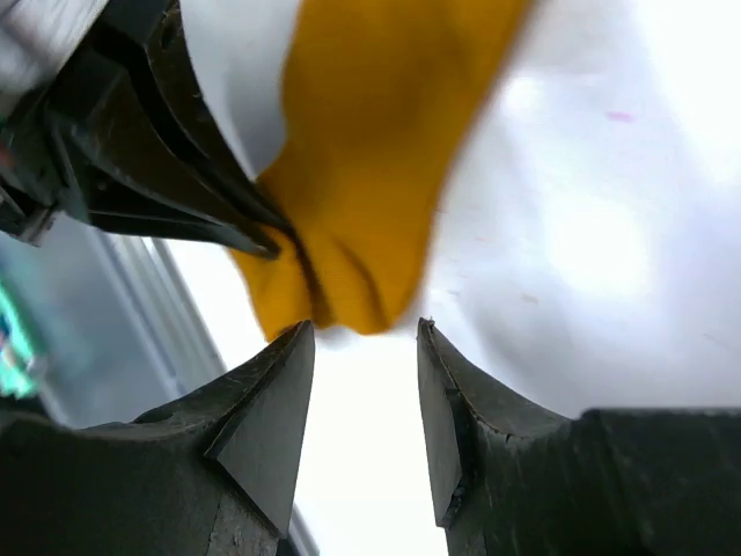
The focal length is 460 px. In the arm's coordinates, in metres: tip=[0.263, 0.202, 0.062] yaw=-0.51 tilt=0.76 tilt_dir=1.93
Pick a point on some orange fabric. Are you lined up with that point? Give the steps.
Orange fabric: pixel (387, 78)
Spot straight below the gripper: (443, 278)
Gap right in the image ≈ -0.024 m
Gap up in the image ≈ 0.076 m
Image right, in the arm's axes = (cos(yaw), sin(yaw)) = (cos(-0.51), sin(-0.51)) = (0.873, -0.488)
Image up, in the arm's axes = (-sin(yaw), cos(yaw)) = (0.488, 0.873)
Move = gap right · image right + gap up · image up = -0.024 · (0.873, -0.488) + 0.076 · (0.488, 0.873) = (0.016, 0.078) m
Target = tip + move = (0.263, 0.202) + (0.016, 0.078) = (0.279, 0.280) m
Distance to move = √(0.016² + 0.078²) = 0.080 m
Lined up (within 0.02 m)? 0.080 ≥ 0.02, so no
